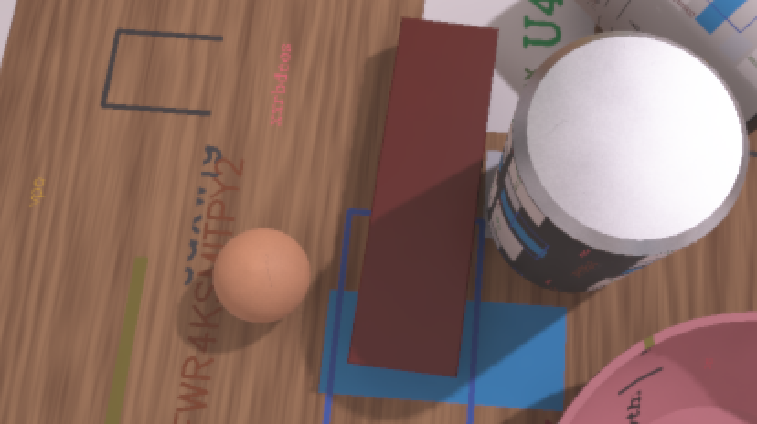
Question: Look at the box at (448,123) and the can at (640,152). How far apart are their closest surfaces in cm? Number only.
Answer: 0.5

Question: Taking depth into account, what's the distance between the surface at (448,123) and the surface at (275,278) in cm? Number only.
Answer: 10.0

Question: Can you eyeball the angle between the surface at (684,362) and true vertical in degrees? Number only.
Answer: 39

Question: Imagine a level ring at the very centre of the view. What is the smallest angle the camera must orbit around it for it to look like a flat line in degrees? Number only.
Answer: 76

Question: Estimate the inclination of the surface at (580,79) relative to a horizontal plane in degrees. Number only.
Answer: 0

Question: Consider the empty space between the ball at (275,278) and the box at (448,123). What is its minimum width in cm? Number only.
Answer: 2.2

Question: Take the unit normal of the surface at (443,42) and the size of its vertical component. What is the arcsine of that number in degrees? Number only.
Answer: 90

